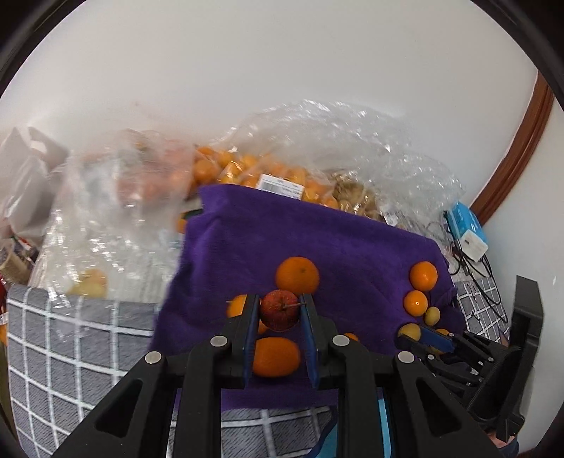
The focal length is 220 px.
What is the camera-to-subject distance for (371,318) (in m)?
0.208

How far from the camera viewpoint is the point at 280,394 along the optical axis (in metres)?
0.121

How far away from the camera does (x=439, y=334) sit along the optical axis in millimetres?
171

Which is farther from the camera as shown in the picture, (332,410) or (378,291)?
(378,291)

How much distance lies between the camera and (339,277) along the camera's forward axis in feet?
0.769

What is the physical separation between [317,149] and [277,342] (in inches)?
10.20

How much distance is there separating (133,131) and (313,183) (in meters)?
0.245

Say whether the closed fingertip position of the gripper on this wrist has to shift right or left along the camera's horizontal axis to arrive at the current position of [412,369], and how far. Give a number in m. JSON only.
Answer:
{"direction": "right", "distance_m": 0.046}

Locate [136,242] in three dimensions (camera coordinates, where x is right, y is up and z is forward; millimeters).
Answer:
(-137, 2, 178)

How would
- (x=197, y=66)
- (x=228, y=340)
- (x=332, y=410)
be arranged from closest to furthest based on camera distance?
(x=228, y=340) → (x=332, y=410) → (x=197, y=66)

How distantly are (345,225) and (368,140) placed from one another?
11.2 cm

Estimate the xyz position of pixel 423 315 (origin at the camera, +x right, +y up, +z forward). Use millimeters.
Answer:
(188, -91, 224)

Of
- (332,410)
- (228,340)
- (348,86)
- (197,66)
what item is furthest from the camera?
(348,86)

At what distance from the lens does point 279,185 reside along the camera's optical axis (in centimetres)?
26.5

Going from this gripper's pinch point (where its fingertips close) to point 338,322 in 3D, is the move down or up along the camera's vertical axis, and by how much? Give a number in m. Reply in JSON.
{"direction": "down", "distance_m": 0.041}

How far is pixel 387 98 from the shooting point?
0.267m

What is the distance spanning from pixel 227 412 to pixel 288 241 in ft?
0.606

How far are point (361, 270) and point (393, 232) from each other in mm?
78

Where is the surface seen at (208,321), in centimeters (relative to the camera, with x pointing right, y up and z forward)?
(-5.1, -5.6, 14.6)

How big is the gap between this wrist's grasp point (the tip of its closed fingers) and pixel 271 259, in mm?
92

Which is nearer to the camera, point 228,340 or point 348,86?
point 228,340

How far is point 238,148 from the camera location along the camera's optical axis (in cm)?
25.9

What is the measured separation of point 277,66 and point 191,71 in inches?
4.86

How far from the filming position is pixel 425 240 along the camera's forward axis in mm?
278

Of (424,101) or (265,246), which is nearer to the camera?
(265,246)

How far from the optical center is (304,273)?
19.1cm

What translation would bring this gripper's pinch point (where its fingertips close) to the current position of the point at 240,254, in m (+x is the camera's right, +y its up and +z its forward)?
(-0.036, 0.025, 0.074)
